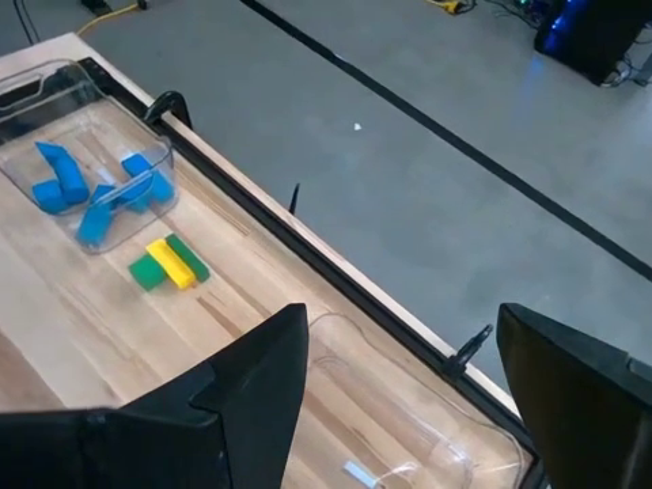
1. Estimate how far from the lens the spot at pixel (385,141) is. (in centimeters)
204
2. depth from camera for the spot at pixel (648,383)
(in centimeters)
6
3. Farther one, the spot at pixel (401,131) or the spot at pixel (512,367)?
spot at pixel (401,131)
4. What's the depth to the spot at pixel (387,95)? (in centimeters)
223
